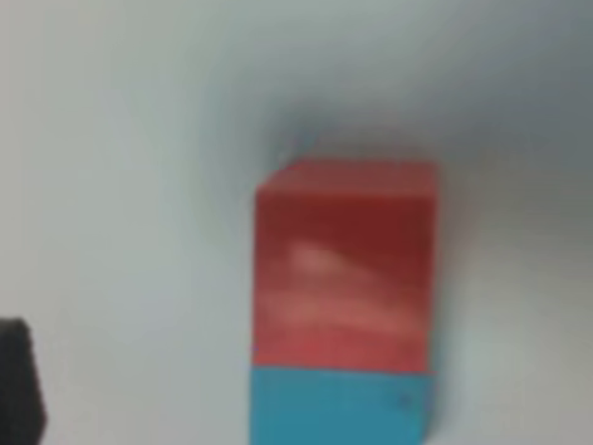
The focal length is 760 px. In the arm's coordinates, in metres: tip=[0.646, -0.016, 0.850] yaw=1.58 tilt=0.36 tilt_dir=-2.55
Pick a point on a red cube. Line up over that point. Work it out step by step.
Red cube: pixel (364, 219)
Where the gripper would land: (385, 234)
Gap right in the picture ≈ -0.001 m
Gap up in the picture ≈ 0.012 m
Picture right, in the arm's axes = (cos(yaw), sin(yaw)) = (cos(1.58), sin(1.58)) = (-0.009, 1.000)
Picture up, in the arm's axes = (-sin(yaw), cos(yaw)) = (-1.000, -0.009)
Move = gap right × picture right + gap up × picture up = -0.001 × (-0.009, 1.000) + 0.012 × (-1.000, -0.009) = (-0.012, -0.001) m
Target = tip + move = (0.646, -0.016) + (-0.012, -0.001) = (0.634, -0.017) m
Length of the move = √((-0.012)² + (-0.001)²) = 0.012 m
Lined up already (within 0.02 m)? 0.012 < 0.02, so yes
